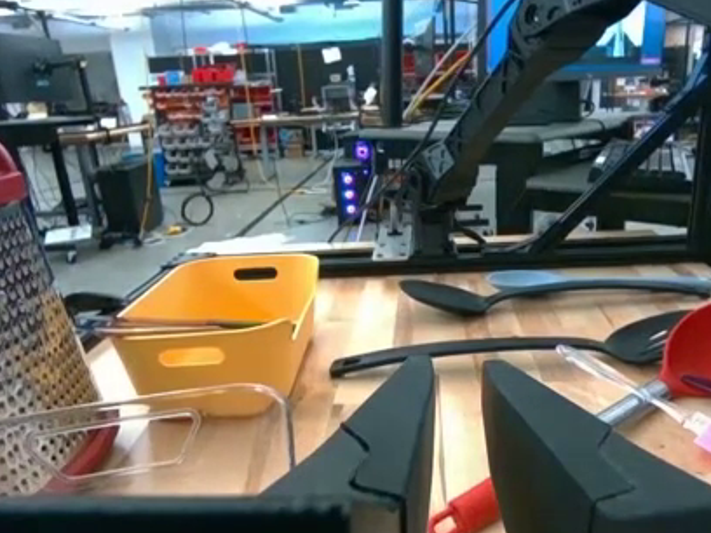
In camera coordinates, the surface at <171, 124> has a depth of 414.7 centimeters.
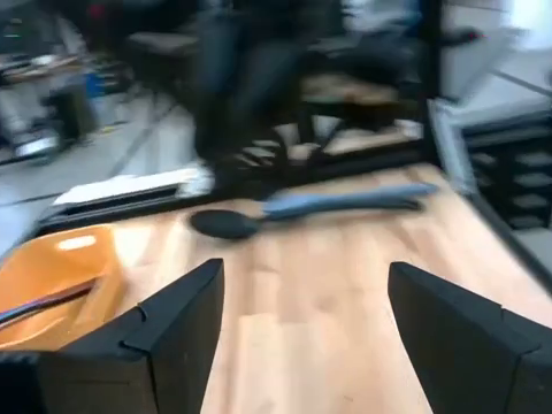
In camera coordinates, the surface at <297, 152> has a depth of 68.2 centimeters.
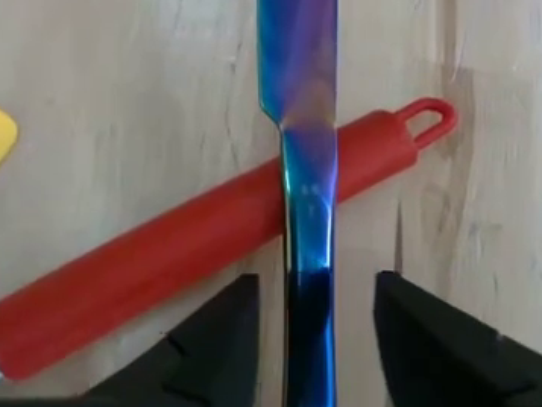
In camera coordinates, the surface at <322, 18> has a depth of 13.9 centimeters.
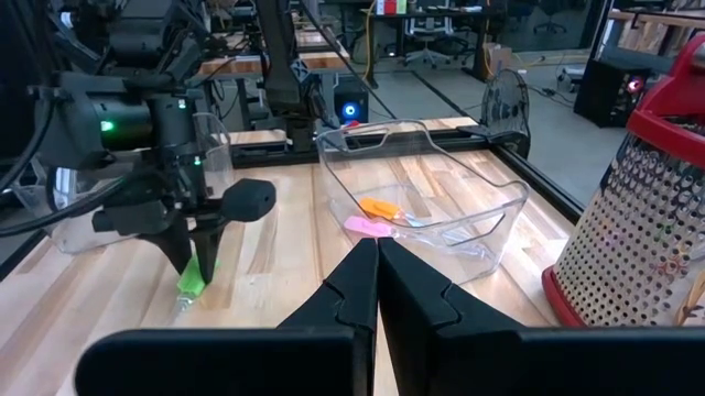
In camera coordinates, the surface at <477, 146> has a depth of 69.5 centimeters.
